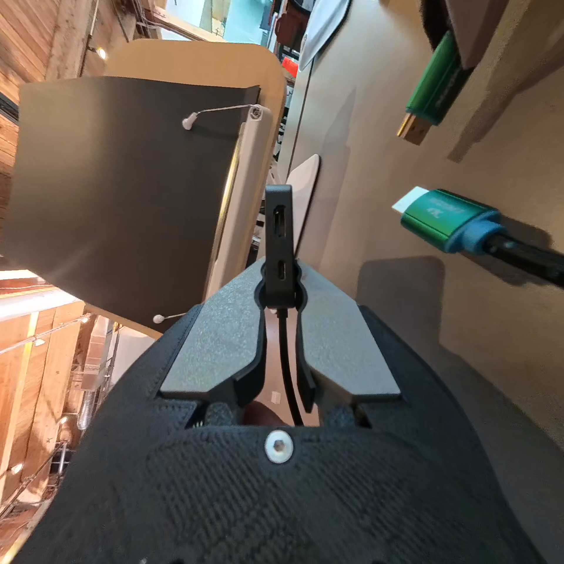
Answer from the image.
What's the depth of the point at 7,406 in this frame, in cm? 323.0 centimeters
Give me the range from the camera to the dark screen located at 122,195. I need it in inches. 11.7 inches
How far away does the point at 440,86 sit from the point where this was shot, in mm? 98 millimeters
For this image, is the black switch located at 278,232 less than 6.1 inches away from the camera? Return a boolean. true
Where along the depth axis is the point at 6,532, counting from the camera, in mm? 3848 millimeters
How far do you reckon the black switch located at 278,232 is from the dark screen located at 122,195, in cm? 28.5 centimeters
